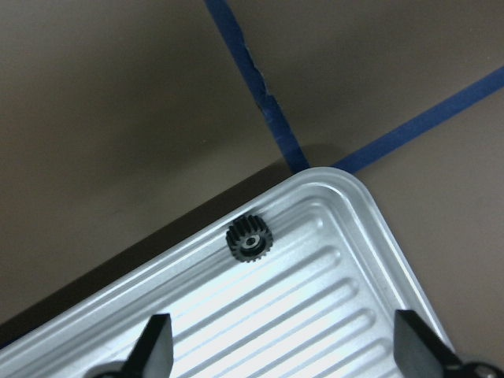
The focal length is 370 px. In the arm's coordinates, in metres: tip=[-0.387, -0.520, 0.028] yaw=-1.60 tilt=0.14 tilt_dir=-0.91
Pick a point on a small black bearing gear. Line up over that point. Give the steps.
Small black bearing gear: pixel (249, 236)
Going straight down, the gripper lands at: (269, 295)
Error right in the image: about -0.012 m
Error up in the image: about 0.035 m
Image right, in the arm's axes = (cos(yaw), sin(yaw)) = (cos(-1.60), sin(-1.60)) = (-0.029, -1.000)
Image up, in the arm's axes = (-sin(yaw), cos(yaw)) = (1.000, -0.029)
Move = error right * image right + error up * image up = -0.012 * (-0.029, -1.000) + 0.035 * (1.000, -0.029) = (0.035, 0.011) m
New position = tip + move = (-0.387, -0.520) + (0.035, 0.011) = (-0.352, -0.509) m
Length of the move = sqrt(0.035^2 + 0.011^2) = 0.037 m
Lined up before the move (within 0.02 m)? 0.037 >= 0.02, so no
